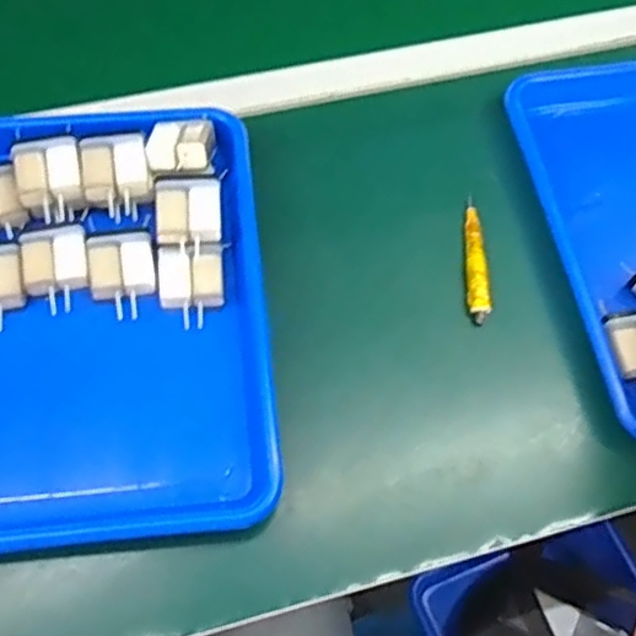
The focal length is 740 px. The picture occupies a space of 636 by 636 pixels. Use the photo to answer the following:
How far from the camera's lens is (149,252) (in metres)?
0.549

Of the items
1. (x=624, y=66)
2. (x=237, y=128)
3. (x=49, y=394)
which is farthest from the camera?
(x=624, y=66)

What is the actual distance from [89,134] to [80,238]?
0.270 feet

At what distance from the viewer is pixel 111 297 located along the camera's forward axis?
21.25 inches

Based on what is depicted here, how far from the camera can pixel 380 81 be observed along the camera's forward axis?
0.675 meters

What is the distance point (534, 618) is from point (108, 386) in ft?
1.643

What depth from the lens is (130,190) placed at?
54.8 centimetres

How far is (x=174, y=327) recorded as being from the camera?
54.2 cm

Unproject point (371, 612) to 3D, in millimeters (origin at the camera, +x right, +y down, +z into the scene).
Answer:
(82, 453, 1140)

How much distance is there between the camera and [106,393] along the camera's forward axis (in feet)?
1.754

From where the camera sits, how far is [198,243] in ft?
1.778

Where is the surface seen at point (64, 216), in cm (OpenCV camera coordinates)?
(-19.0, -7.6, 55.2)

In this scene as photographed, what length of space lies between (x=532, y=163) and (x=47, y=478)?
1.482 feet

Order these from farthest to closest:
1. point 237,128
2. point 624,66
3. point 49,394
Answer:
point 624,66, point 237,128, point 49,394

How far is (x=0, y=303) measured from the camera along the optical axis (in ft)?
1.737

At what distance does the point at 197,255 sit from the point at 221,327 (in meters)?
0.055

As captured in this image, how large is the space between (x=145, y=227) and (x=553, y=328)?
1.077ft

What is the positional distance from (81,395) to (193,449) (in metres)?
0.090

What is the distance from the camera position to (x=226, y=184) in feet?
1.876

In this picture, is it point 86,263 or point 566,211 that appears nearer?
point 86,263

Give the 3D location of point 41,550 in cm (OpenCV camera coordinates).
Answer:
(-17.6, 14.8, 46.5)

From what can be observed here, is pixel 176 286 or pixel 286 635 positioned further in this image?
pixel 286 635

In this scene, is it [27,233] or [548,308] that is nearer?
[27,233]
